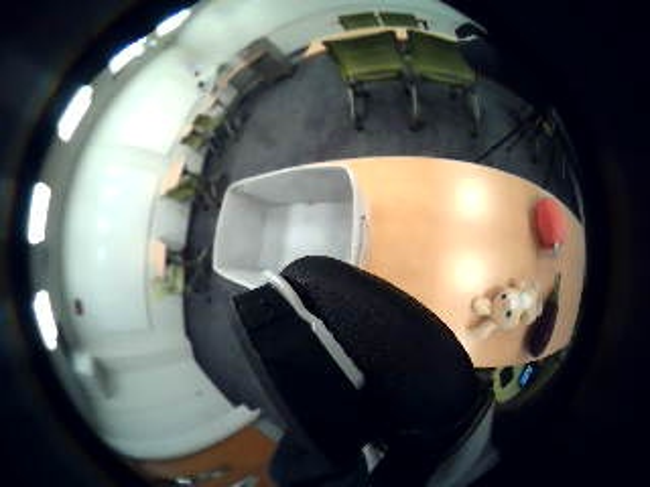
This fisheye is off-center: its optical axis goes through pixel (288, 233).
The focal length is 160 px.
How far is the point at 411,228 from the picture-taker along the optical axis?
28.1 cm

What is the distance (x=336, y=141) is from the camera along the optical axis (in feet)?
3.868

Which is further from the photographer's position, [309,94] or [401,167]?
[309,94]

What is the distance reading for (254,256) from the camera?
17.85 inches

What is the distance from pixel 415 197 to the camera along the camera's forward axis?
0.928 ft

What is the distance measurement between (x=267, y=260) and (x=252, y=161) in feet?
5.298

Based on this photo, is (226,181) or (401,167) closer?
(401,167)

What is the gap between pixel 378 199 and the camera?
32.8cm

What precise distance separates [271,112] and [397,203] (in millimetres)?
2168

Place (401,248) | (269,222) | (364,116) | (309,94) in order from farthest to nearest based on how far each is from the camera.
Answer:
(309,94), (364,116), (269,222), (401,248)

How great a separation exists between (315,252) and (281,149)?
1.472 meters

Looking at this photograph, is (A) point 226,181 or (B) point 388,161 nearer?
(B) point 388,161

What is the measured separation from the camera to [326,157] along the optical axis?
1.209m

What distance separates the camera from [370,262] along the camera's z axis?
1.039ft

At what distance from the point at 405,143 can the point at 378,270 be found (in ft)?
3.664

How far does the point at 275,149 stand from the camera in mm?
1555

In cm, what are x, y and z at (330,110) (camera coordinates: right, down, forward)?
(40.2, -120.2, 126.4)

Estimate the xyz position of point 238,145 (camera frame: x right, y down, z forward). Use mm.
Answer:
(-703, -1238, 1971)

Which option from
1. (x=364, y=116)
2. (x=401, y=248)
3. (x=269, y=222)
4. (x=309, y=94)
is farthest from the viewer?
(x=309, y=94)

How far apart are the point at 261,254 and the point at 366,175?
0.361 metres

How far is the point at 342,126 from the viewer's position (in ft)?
3.827

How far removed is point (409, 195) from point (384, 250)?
0.446 ft

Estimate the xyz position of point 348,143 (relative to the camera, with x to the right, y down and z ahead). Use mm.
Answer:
(478, -728, 1116)
